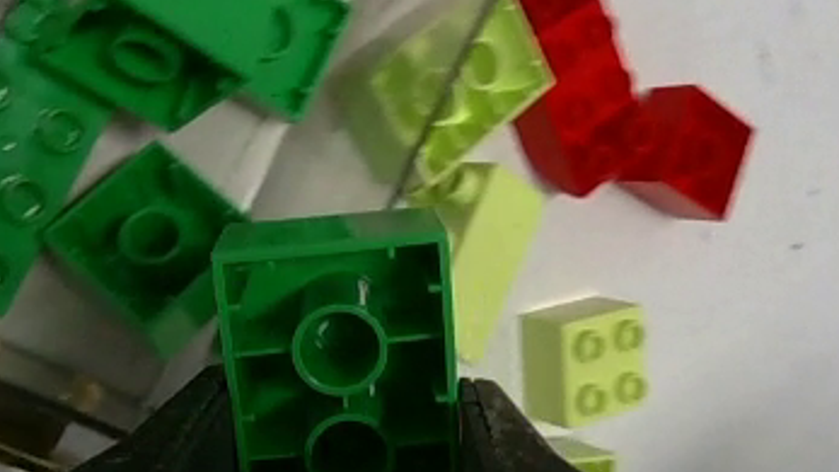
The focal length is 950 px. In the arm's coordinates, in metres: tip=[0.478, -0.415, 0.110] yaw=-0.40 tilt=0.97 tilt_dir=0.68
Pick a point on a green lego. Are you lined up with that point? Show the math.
Green lego: pixel (334, 303)
Where the gripper would land if lowered straight down: (354, 396)
Offset right in the picture: about -0.012 m
Offset up in the picture: about 0.016 m
Picture right, in the arm's axes = (cos(yaw), sin(yaw)) = (cos(-0.40), sin(-0.40)) = (0.921, -0.389)
Picture up, in the arm's axes = (-sin(yaw), cos(yaw)) = (0.389, 0.921)
Move = offset right * picture right + offset up * picture up = -0.012 * (0.921, -0.389) + 0.016 * (0.389, 0.921) = (-0.005, 0.019) m
New position = tip + move = (0.478, -0.415) + (-0.005, 0.019) = (0.473, -0.396) m
Length of the move = sqrt((-0.005)^2 + 0.019^2) = 0.01965 m
Lined up (within 0.02 m)? 0.01965 < 0.02, so yes
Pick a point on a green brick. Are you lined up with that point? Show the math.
Green brick: pixel (141, 233)
Where the gripper would land if lowered straight down: (354, 396)
Offset right in the picture: about -0.011 m
Offset up in the picture: about 0.024 m
Picture right, in the arm's axes = (cos(yaw), sin(yaw)) = (cos(-0.40), sin(-0.40)) = (0.921, -0.389)
Picture up, in the arm's axes = (-sin(yaw), cos(yaw)) = (0.389, 0.921)
Move = offset right * picture right + offset up * picture up = -0.011 * (0.921, -0.389) + 0.024 * (0.389, 0.921) = (-0.001, 0.026) m
New position = tip + move = (0.478, -0.415) + (-0.001, 0.026) = (0.477, -0.389) m
Length of the move = sqrt((-0.001)^2 + 0.026^2) = 0.026 m
Lined up (within 0.02 m)? 0.026 >= 0.02, so no
